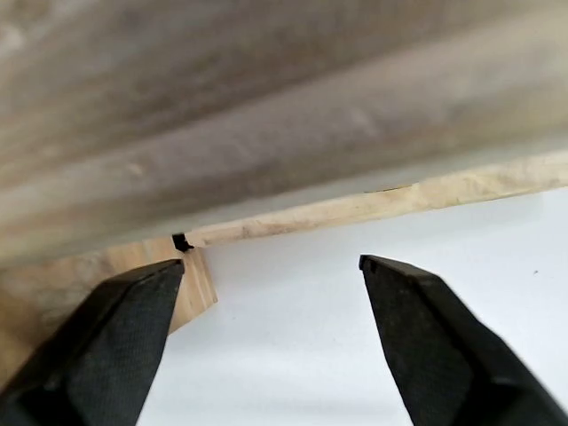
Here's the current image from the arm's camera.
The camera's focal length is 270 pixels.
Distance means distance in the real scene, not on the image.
* **line length the spot at (390, 337) to the spot at (69, 101):** 0.10 m
* **the spot at (413, 273) behind the spot at (550, 50) (depth):** 0.03 m
* **the spot at (402, 295) to the spot at (550, 50) straight line:** 0.06 m
* **farther of the spot at (420, 272) and the spot at (368, 38):** the spot at (420, 272)
